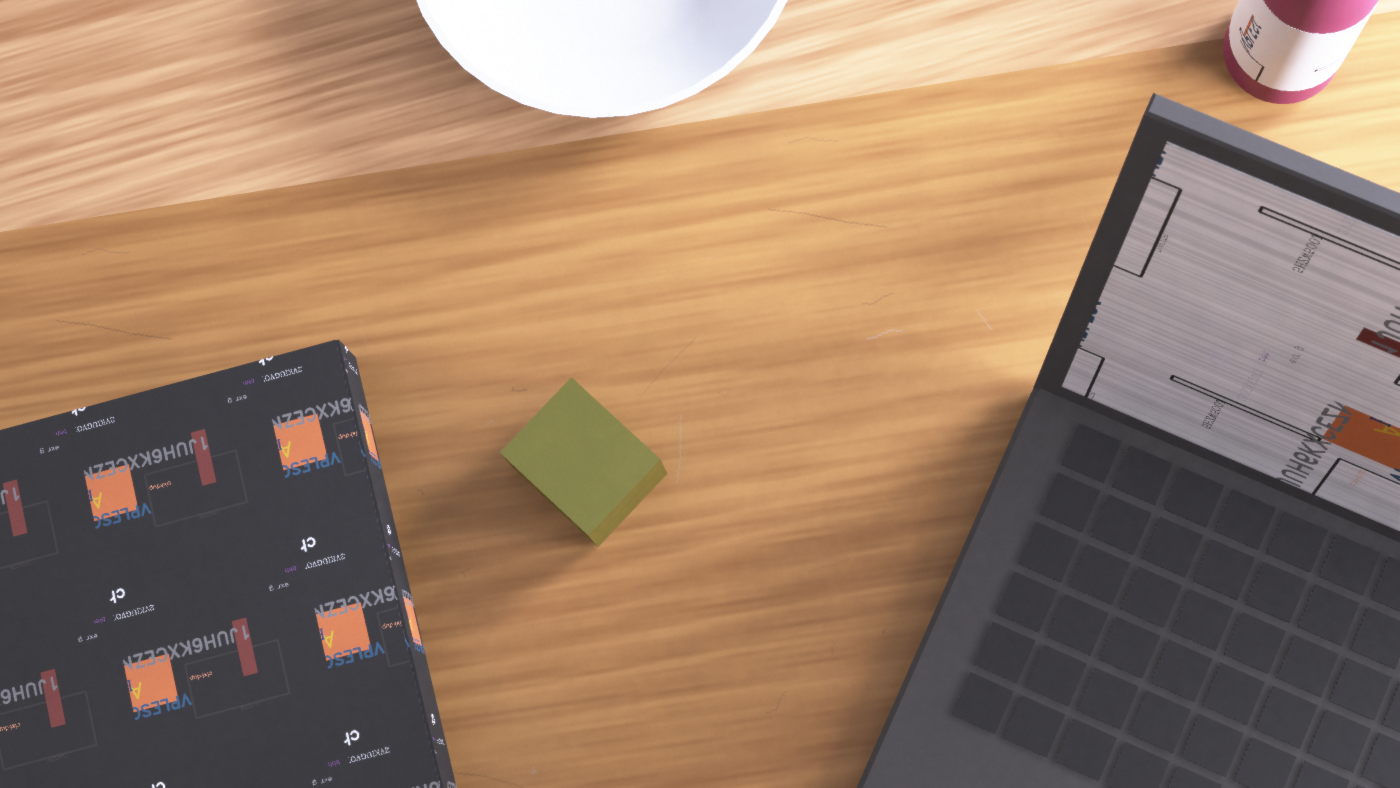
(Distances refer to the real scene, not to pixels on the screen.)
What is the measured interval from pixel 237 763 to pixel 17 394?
0.17 meters

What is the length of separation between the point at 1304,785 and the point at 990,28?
29.3 cm

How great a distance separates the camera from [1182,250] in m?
0.71

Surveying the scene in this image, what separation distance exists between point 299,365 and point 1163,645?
0.32 meters

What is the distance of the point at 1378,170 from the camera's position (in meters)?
0.85

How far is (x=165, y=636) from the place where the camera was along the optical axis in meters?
0.81

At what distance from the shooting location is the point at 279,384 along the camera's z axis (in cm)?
82.6

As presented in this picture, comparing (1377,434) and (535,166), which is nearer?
(1377,434)

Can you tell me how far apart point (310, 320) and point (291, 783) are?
0.17 metres

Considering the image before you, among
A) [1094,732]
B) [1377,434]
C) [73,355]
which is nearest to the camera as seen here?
[1377,434]

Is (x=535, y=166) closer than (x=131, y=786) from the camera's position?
No

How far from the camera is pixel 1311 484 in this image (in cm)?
79.9

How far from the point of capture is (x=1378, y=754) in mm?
793

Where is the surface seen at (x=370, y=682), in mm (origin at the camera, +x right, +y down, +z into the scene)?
(-112, 98, 803)

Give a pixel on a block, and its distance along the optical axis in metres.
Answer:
(584, 462), 0.813 metres

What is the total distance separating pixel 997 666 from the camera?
31.78 inches

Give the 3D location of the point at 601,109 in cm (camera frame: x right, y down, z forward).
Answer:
(-3.5, -10.1, 83.5)

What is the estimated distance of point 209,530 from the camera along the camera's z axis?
0.82 m
